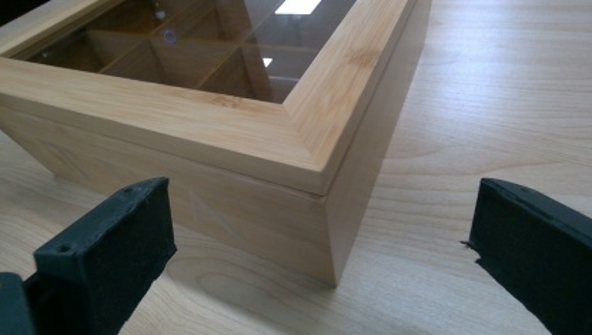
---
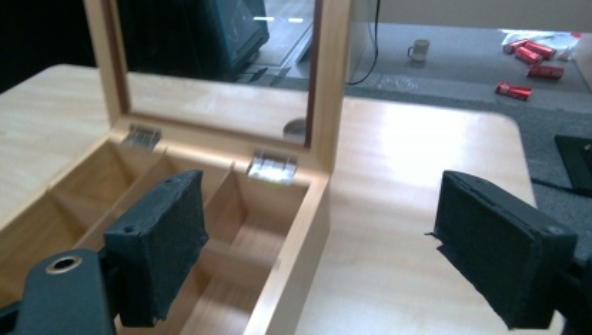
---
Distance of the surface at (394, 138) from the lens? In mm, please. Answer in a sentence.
The camera's distance to the surface at (394, 138) comes out to 370 millimeters.
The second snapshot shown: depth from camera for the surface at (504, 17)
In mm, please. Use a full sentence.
The surface at (504, 17) lies at roughly 1268 millimeters from the camera.
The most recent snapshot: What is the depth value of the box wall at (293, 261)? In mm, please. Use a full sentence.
Seen from the camera, the box wall at (293, 261) lies at a depth of 189 millimeters.
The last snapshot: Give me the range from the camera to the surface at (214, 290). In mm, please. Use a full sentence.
The range from the camera to the surface at (214, 290) is 253 millimeters.
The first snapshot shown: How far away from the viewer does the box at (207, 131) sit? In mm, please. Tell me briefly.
The depth of the box at (207, 131) is 108 millimeters.
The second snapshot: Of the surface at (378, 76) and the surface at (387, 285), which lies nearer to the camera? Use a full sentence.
The nearer to the camera, of the surface at (378, 76) and the surface at (387, 285), is the surface at (387, 285).
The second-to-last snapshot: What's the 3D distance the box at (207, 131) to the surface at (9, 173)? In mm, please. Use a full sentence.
The estimated distance from the surface at (9, 173) to the box at (207, 131) is 251 millimeters.
